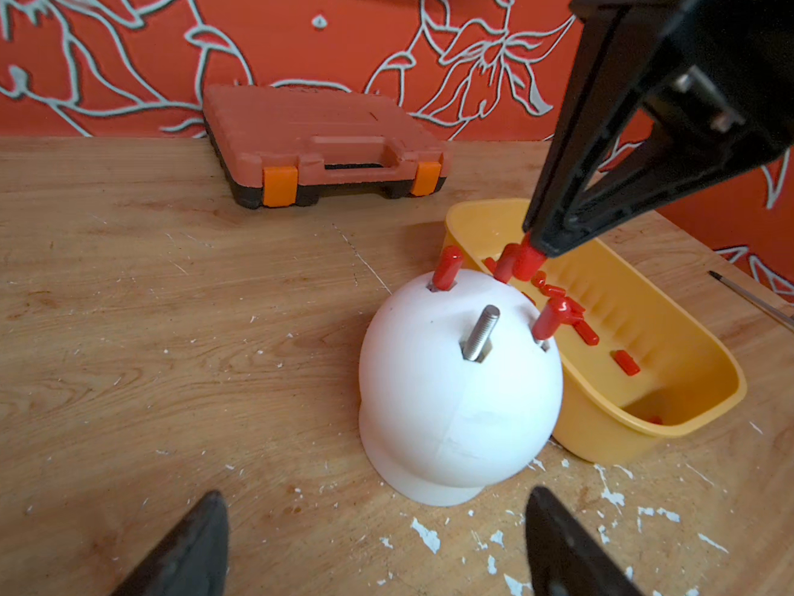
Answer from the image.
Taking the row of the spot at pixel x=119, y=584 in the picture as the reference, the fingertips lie above it.
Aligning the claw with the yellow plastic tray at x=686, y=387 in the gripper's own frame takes 261 mm to the right and 140 mm down.
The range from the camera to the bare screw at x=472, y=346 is 188 mm.
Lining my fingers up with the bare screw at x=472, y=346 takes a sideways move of 46 mm to the right.
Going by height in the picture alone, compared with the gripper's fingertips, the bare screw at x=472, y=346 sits higher.
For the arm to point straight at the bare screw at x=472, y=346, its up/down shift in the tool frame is 23 mm down.
